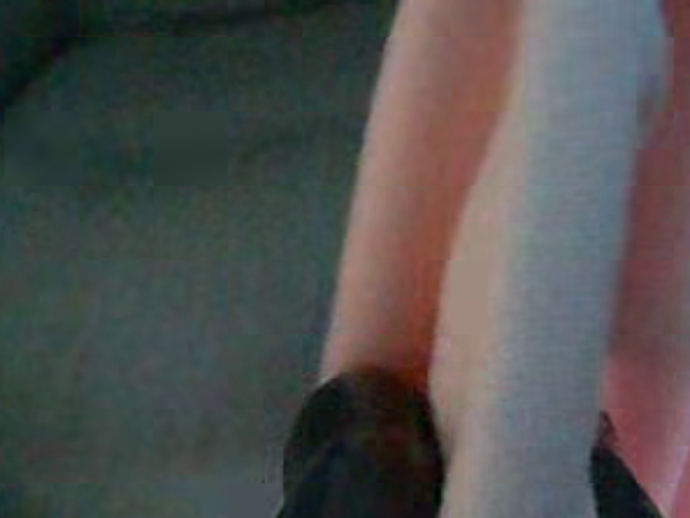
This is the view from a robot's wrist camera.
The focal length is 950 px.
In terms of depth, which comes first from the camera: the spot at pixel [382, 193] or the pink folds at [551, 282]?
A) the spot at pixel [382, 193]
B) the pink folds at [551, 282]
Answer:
B
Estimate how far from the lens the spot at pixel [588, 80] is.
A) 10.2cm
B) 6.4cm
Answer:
B
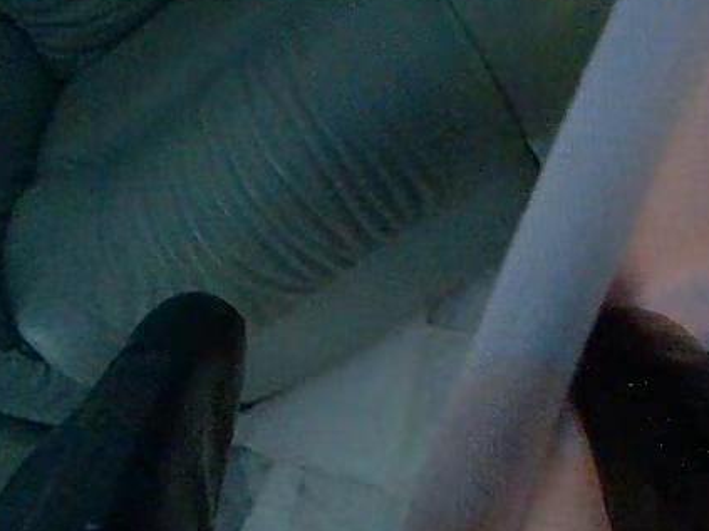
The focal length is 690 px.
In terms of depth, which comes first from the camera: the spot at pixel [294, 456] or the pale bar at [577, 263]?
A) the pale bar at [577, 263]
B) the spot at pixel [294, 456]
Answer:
A
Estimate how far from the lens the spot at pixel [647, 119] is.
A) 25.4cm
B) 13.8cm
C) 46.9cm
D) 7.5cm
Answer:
D
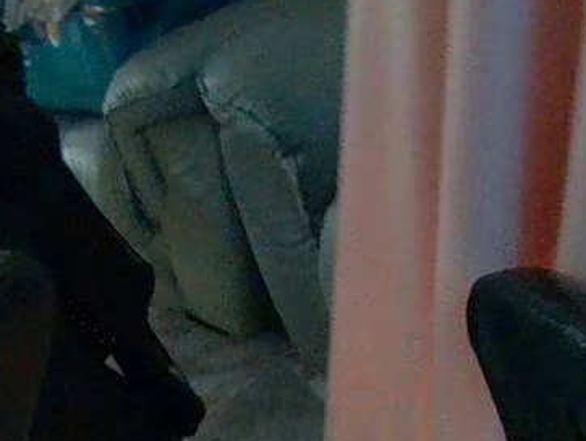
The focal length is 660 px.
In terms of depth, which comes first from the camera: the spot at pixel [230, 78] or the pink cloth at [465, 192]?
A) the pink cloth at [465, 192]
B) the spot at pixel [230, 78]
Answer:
A
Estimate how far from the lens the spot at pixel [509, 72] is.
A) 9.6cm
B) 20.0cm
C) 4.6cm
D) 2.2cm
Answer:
A
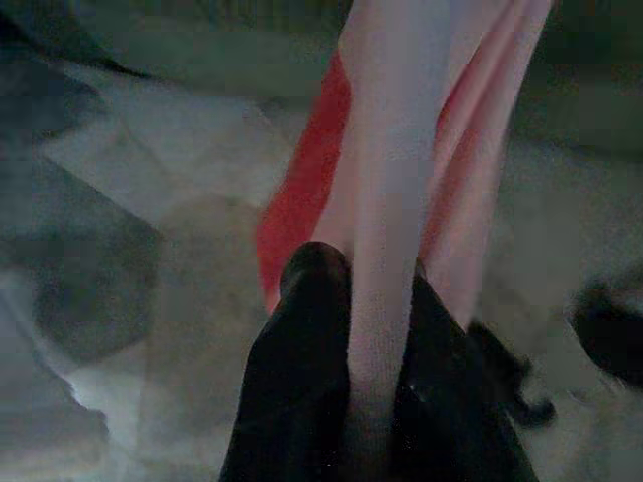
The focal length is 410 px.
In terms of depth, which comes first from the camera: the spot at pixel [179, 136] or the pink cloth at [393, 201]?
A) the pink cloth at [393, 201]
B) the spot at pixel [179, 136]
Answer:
A
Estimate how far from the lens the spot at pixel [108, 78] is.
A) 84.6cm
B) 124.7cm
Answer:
A
